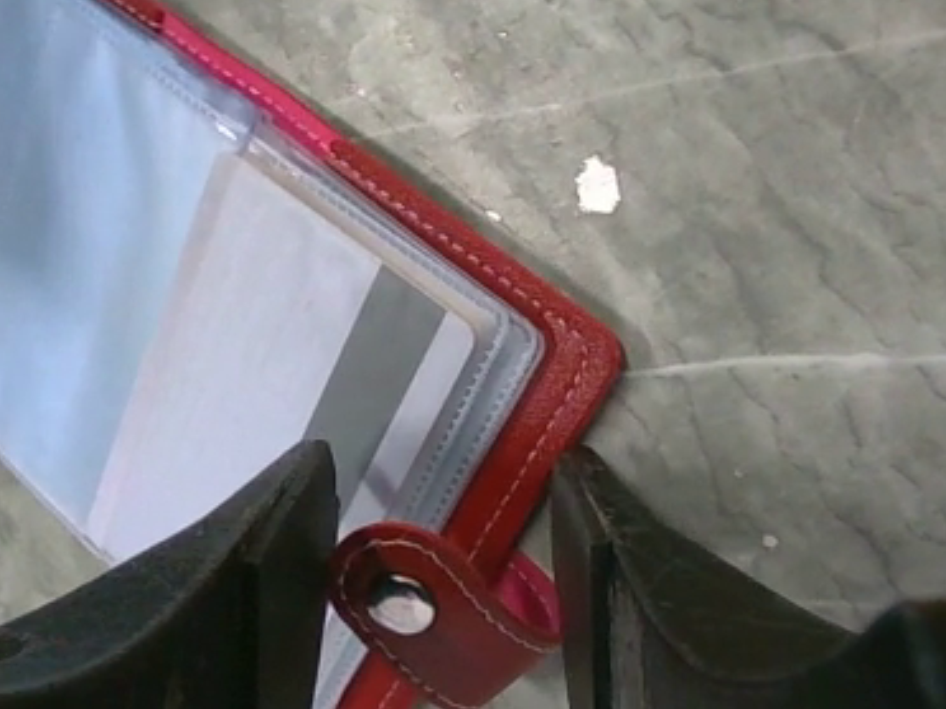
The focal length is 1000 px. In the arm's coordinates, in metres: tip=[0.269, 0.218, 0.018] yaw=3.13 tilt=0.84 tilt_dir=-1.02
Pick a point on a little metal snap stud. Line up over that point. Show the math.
Little metal snap stud: at (397, 600)
Where the gripper would land: (467, 450)
Error right in the picture ≈ 0.001 m
Error up in the picture ≈ -0.016 m
Picture right, in the arm's axes = (cos(yaw), sin(yaw)) = (cos(3.13), sin(3.13)) = (-1.000, 0.012)
Picture up, in the arm's axes = (-sin(yaw), cos(yaw)) = (-0.012, -1.000)
Move = error right · picture right + error up · picture up = 0.001 · (-1.000, 0.012) + (-0.016) · (-0.012, -1.000) = (-0.001, 0.016) m
Goal = tip + move = (0.269, 0.218) + (-0.001, 0.016) = (0.268, 0.234) m
Length of the move = √((-0.001)² + 0.016²) = 0.016 m
Lined up before the move (within 0.02 m)? 0.016 < 0.02, so yes
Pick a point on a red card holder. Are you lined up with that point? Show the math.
Red card holder: at (494, 626)
Where the gripper would land: (467, 450)
Error right in the picture ≈ 0.011 m
Error up in the picture ≈ -0.021 m
Picture right, in the arm's axes = (cos(yaw), sin(yaw)) = (cos(3.13), sin(3.13)) = (-1.000, 0.012)
Picture up, in the arm's axes = (-sin(yaw), cos(yaw)) = (-0.012, -1.000)
Move = error right · picture right + error up · picture up = 0.011 · (-1.000, 0.012) + (-0.021) · (-0.012, -1.000) = (-0.011, 0.021) m
Goal = tip + move = (0.269, 0.218) + (-0.011, 0.021) = (0.258, 0.239) m
Length of the move = √((-0.011)² + 0.021²) = 0.024 m
Lined up (within 0.02 m)? 0.024 ≥ 0.02, so no
